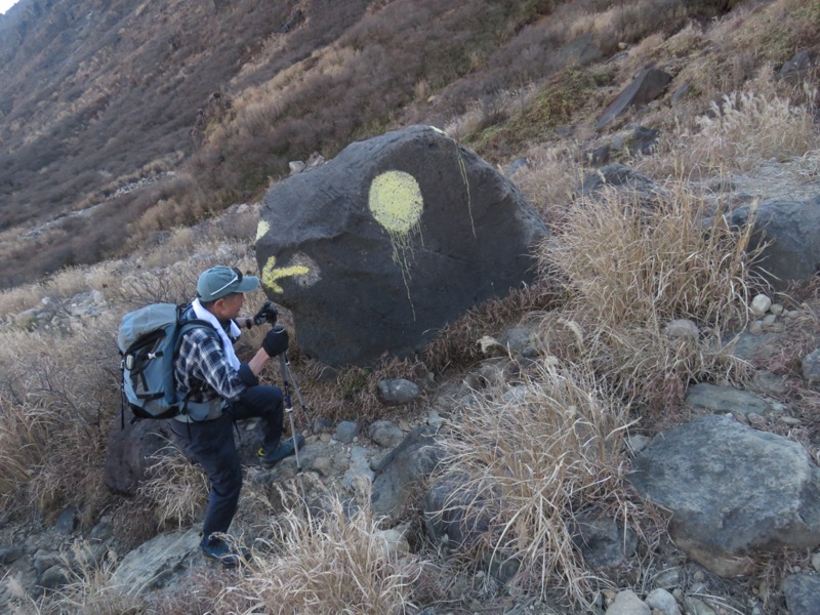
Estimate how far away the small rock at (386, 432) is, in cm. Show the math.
Edge pixels: (369, 434), (403, 434)
Real size ~ 24.1 cm
Size in pixels = 403 - 369 = 34 px
Focal length ~ 560 px
Distance from the camera = focal length * real size / size in pixels = 560 * 24.1 / 34 = 396.9 cm
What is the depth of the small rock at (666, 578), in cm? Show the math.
Edge pixels: (653, 580), (680, 580)
Real size ~ 10.6 cm
Size in pixels = 680 - 653 = 27 px
Distance from the camera = focal length * real size / size in pixels = 560 * 10.6 / 27 = 219.9 cm
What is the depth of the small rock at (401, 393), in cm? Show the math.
Edge pixels: (378, 393), (420, 390)
Real size ~ 30.7 cm
Size in pixels = sqrt((420 - 378)**2 + (393 - 390)**2) = 42 px
Distance from the camera = focal length * real size / size in pixels = 560 * 30.7 / 42 = 409.3 cm
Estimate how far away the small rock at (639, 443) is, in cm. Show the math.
Edge pixels: (624, 441), (650, 441)
Real size ~ 12.5 cm
Size in pixels = 650 - 624 = 26 px
Distance from the camera = focal length * real size / size in pixels = 560 * 12.5 / 26 = 269.2 cm
